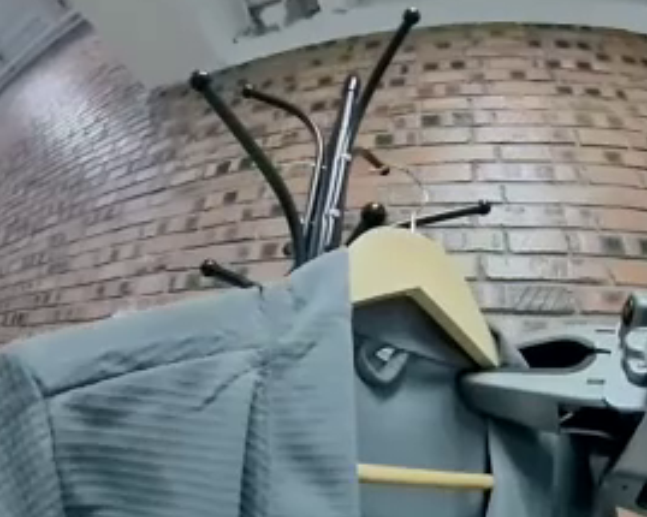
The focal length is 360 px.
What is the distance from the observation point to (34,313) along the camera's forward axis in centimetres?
117.9

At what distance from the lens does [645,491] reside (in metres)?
0.135

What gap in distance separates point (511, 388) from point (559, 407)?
0.103 feet

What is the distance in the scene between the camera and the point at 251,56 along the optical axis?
1619 millimetres

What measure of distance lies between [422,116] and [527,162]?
0.303m

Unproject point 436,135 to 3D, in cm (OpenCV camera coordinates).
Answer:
(26.6, -31.0, 89.5)

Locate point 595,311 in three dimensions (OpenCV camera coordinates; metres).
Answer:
(0.481, 0.064, 0.543)

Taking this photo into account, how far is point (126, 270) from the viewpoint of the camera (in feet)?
3.445

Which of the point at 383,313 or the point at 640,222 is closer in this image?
the point at 383,313

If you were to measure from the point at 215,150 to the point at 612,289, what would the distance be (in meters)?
1.144

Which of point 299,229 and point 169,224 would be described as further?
point 169,224

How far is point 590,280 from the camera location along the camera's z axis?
579 mm

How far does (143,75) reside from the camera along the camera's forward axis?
1.778 meters

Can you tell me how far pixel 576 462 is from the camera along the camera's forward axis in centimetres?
17.0

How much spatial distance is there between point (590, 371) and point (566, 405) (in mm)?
27

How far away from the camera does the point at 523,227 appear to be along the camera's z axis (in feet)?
2.241

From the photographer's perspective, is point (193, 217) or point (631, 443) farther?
point (193, 217)
